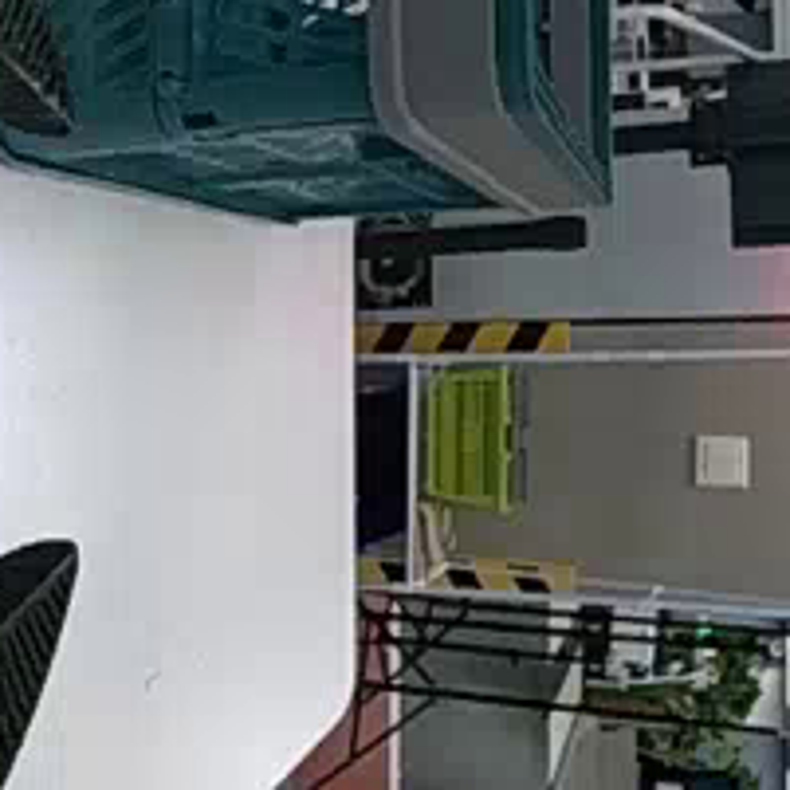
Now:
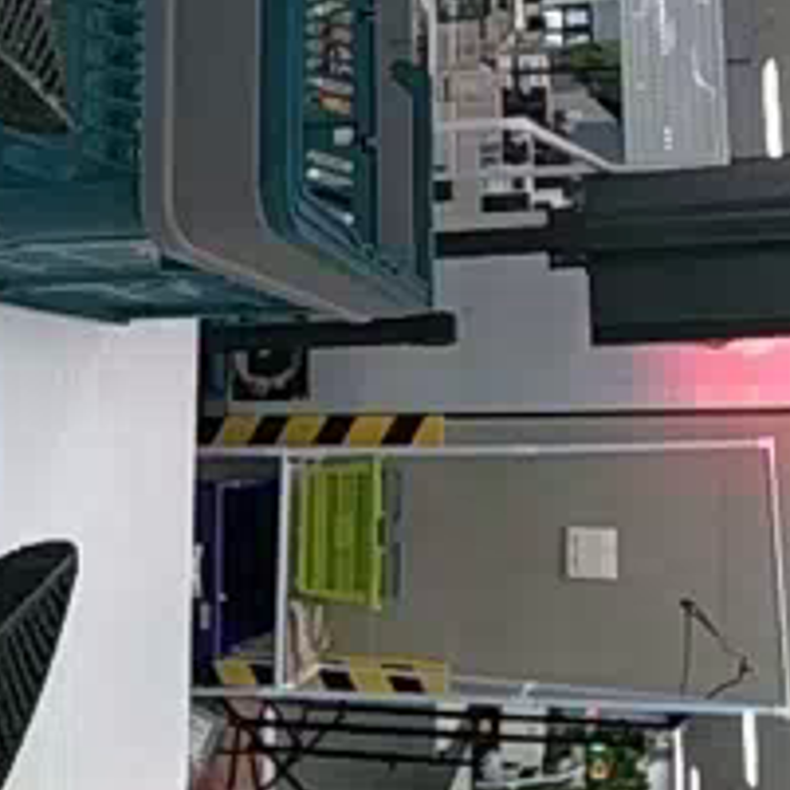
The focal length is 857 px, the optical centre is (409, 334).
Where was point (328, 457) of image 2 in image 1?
[454, 364]
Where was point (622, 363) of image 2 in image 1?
[763, 266]
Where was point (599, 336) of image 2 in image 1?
[740, 237]
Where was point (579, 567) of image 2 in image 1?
[709, 476]
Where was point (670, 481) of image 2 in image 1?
out of view
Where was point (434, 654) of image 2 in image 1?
[561, 557]
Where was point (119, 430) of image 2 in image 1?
[291, 331]
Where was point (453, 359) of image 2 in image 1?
[580, 265]
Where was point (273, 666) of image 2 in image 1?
[404, 564]
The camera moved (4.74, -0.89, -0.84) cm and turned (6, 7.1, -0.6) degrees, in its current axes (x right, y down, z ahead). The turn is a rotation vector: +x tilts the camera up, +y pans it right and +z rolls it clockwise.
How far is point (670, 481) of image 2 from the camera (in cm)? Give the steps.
Match in image 1: out of view, so can't triangulate
Depth by eye: about 215.9 cm
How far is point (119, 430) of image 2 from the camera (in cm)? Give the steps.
Match in image 1: (291, 331)
Lens distortion: small
With the camera's turn undone = (291, 331) rotated by (-6, -7.1, 0.6) degrees = (179, 420)
Disparity in x = 179 - 119 = 60 px
Pixels from centre = 179 - 409 = -230 px
Depth = (focal length * move right - pixels from centre * move ahead) / disparity = (857 * 4.74 - (-230) * (-0.84)) / 60 = (4062.18 - 193.2) / 60 = 3868.98 / 60 = 64.5 cm
